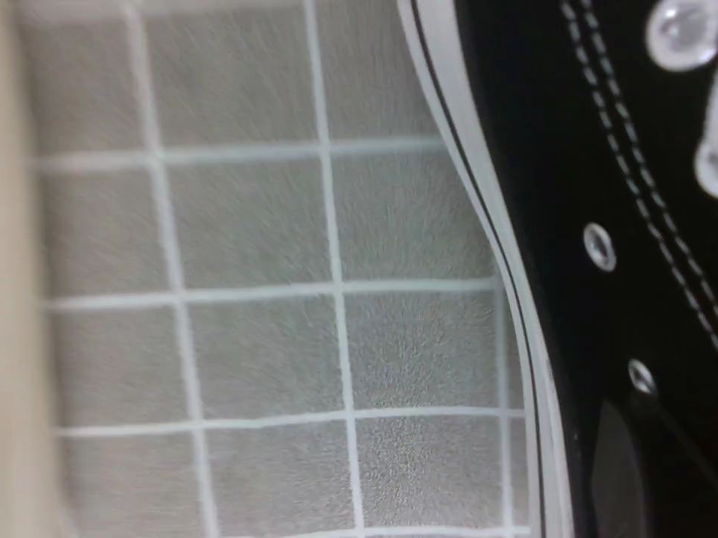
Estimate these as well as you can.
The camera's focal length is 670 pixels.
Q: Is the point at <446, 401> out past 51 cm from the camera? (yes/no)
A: no
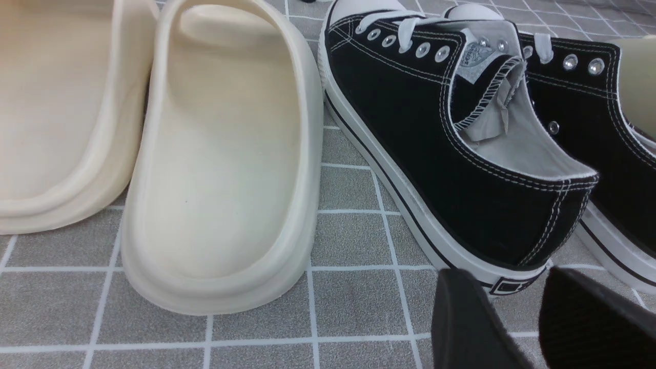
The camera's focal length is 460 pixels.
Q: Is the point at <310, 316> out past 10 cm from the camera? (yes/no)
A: yes
